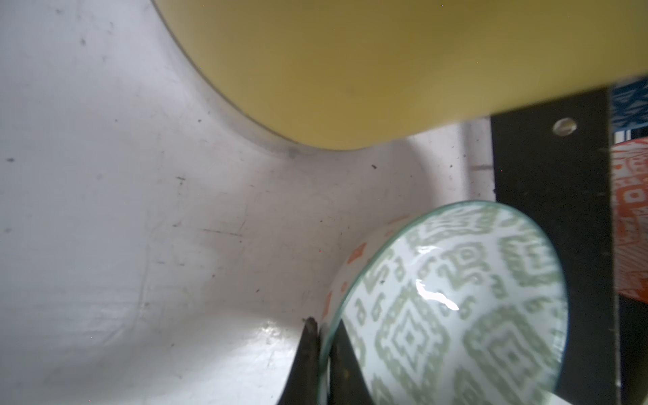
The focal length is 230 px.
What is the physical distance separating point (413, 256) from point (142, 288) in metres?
0.128

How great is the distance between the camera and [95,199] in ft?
0.283

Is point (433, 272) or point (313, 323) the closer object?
point (313, 323)

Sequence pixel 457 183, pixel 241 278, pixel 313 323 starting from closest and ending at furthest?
pixel 313 323 → pixel 241 278 → pixel 457 183

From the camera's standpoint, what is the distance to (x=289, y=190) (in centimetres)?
11.8

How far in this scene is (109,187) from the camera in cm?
8.8

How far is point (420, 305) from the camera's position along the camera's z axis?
131 mm

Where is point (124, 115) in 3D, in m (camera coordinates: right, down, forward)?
(-0.078, -0.030, 0.089)

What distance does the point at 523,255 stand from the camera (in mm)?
103

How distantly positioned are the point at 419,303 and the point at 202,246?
0.119 m

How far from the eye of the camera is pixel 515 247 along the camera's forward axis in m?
0.103

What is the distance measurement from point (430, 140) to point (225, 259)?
0.479 ft

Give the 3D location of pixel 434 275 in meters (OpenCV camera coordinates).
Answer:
(0.063, 0.041, 0.128)

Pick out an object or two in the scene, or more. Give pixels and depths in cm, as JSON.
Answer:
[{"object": "green-patterned bowl", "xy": [452, 308], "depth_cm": 12.9}]

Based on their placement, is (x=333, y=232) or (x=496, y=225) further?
(x=333, y=232)

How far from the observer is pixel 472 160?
177 mm

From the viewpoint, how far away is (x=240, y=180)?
0.354ft

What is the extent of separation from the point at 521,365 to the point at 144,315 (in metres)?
0.172
